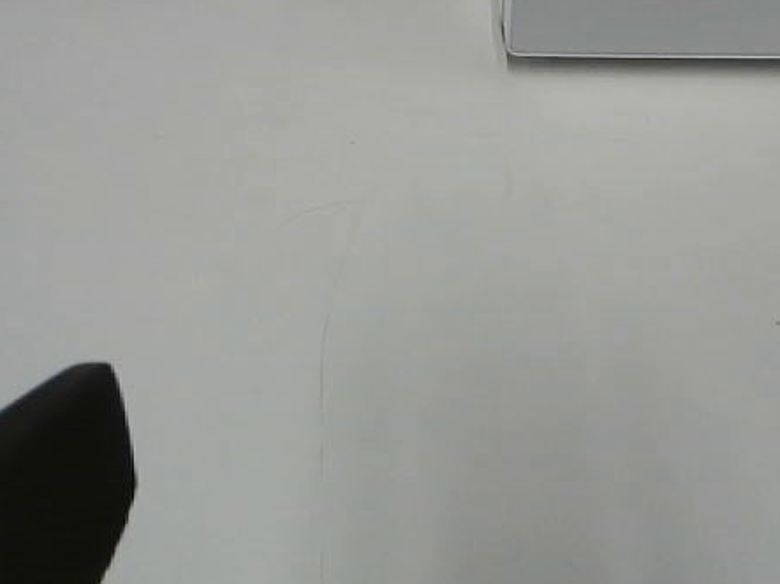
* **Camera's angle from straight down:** 35 degrees
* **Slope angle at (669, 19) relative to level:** 89 degrees
